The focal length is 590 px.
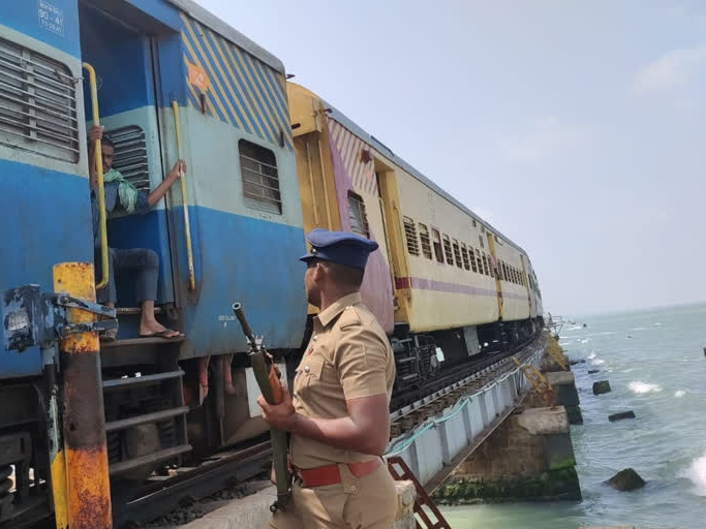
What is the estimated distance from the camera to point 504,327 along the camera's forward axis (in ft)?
61.1

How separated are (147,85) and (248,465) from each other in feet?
9.24

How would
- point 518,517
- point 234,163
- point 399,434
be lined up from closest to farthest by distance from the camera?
point 234,163
point 399,434
point 518,517

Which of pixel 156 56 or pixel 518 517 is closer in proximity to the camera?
pixel 156 56

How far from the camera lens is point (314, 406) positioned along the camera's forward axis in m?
1.94

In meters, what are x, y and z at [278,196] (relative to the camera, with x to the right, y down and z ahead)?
(-0.64, -0.58, 5.06)

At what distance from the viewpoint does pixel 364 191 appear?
7.14 m

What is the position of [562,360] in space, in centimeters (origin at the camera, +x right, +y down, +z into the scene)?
(963, 439, 2694)

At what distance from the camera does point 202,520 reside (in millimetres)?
3267

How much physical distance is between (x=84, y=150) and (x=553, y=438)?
14028 millimetres

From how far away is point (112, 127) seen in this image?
4.25 metres

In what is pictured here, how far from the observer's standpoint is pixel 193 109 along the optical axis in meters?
4.25

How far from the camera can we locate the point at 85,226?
321 cm

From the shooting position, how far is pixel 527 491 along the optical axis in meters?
14.8

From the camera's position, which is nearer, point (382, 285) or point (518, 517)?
point (382, 285)

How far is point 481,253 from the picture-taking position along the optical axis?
14.4m

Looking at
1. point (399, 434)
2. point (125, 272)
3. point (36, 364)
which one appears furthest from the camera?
point (399, 434)

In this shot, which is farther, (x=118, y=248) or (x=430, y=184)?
(x=430, y=184)

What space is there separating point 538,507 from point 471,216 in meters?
7.42

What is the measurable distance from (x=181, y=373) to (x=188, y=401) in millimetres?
655

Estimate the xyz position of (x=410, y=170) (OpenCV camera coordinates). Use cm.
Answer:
(93, -150, 942)

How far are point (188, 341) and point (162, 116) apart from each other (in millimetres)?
1599

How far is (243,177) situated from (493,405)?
8.41 m
